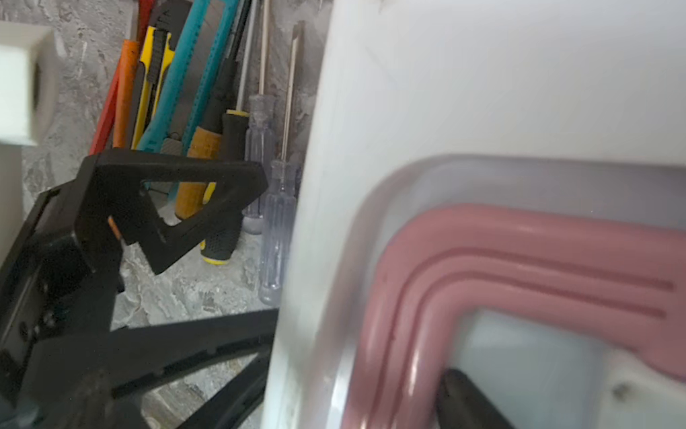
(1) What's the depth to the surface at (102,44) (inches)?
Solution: 12.4
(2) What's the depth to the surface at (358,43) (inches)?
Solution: 3.8
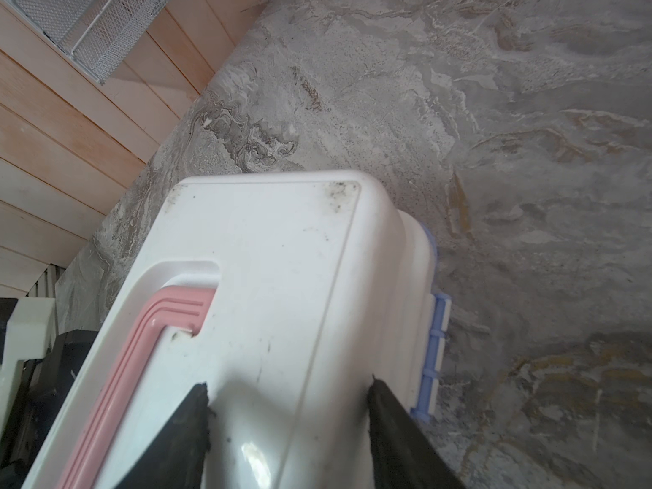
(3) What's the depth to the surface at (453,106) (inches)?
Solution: 10.3
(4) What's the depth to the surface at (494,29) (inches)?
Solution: 11.0
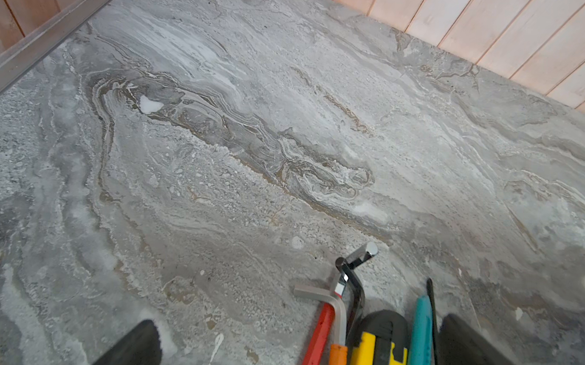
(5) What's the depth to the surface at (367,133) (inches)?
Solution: 12.8
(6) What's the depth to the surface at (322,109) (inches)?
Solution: 12.8
